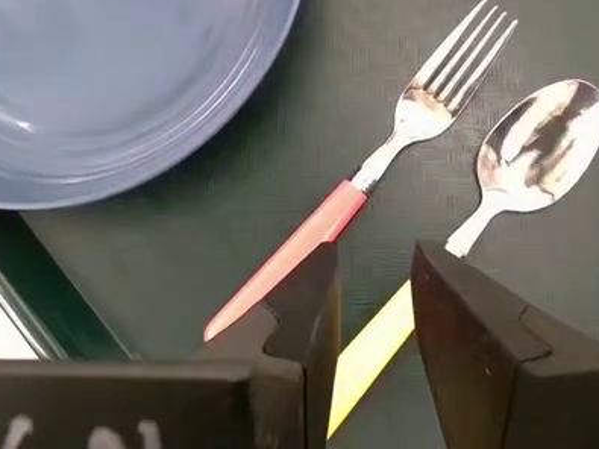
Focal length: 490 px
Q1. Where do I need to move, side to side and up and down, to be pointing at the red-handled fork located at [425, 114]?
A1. Right 35 millimetres, up 3 millimetres.

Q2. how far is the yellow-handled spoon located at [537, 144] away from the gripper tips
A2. 147 millimetres.

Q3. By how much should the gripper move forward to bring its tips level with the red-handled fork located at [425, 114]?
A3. 132 millimetres.

